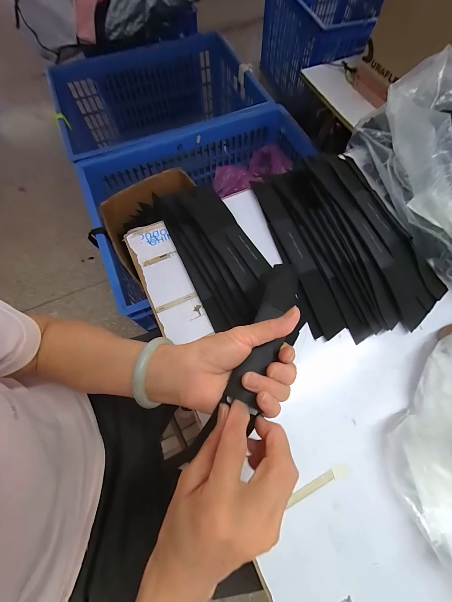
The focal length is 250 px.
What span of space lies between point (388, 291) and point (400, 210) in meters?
0.138

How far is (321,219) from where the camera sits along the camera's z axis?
0.408 meters

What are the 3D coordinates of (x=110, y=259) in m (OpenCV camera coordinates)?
(-0.353, -0.127, 0.765)

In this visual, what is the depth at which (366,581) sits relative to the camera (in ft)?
0.861

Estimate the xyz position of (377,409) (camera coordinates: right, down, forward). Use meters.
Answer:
(0.200, 0.144, 0.326)

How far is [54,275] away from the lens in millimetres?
1294

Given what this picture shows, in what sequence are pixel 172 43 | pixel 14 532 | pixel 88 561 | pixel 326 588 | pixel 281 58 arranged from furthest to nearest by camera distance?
1. pixel 281 58
2. pixel 172 43
3. pixel 88 561
4. pixel 326 588
5. pixel 14 532

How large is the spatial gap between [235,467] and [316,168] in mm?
459

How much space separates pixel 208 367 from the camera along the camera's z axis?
21.4cm

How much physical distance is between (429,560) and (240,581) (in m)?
0.228

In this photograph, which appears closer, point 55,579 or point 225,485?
point 225,485

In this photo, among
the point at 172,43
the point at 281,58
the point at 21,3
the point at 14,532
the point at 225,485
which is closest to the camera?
the point at 225,485

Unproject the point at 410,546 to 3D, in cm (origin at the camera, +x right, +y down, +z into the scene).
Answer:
(20.4, 27.2, 27.1)

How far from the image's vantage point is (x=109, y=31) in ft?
3.339

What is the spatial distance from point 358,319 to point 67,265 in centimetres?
138.5

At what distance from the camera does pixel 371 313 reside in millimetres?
366

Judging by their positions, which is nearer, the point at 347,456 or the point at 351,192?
the point at 347,456

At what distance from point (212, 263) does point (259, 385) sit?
0.737ft

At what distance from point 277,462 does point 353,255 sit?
32.2 cm

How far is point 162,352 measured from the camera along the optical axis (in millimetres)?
235

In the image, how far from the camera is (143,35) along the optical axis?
1.108 metres

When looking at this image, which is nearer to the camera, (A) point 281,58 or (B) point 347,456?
(B) point 347,456

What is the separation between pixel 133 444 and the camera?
16.03 inches
